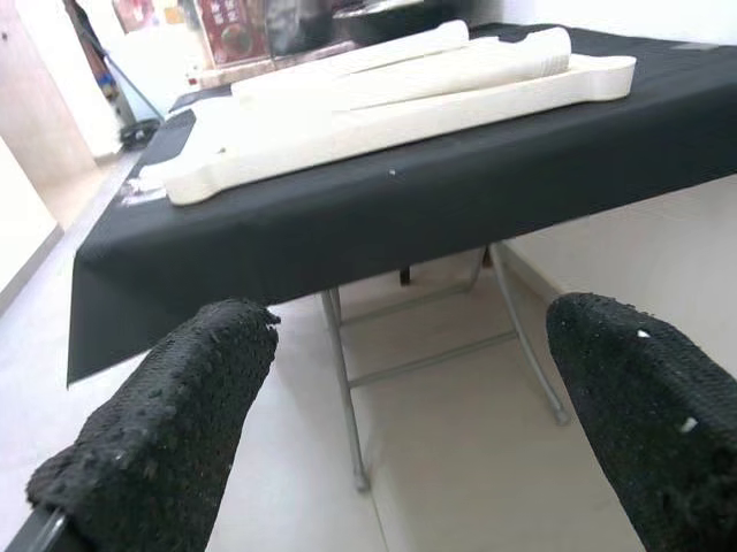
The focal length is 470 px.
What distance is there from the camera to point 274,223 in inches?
16.73

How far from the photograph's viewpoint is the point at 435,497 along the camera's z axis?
0.891m

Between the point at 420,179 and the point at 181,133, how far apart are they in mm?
449

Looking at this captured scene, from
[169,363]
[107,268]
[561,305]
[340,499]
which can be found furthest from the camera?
[340,499]

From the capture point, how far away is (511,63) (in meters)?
0.501

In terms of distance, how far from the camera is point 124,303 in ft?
1.363

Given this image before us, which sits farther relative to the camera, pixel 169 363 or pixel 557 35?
pixel 557 35

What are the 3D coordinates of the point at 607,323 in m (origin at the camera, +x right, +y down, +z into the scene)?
(0.039, 0.008, 0.079)

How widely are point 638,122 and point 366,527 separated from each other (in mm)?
787

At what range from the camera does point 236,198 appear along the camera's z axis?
44.6cm

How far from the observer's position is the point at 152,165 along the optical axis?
1.958ft

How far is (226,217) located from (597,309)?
0.381m

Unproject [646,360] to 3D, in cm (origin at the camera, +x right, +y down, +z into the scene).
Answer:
(4.2, 1.3, 7.2)

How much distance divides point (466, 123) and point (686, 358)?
0.462m

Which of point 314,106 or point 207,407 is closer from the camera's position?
point 207,407

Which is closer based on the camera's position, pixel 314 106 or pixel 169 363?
pixel 169 363

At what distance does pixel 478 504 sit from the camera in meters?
0.863

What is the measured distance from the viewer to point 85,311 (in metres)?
0.405

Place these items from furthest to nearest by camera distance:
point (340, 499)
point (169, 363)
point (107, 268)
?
point (340, 499) → point (107, 268) → point (169, 363)

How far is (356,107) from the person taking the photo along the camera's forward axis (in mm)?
499

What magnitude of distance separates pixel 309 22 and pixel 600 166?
3.970 ft

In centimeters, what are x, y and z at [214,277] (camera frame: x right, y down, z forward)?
(-14.4, 0.1, 43.0)
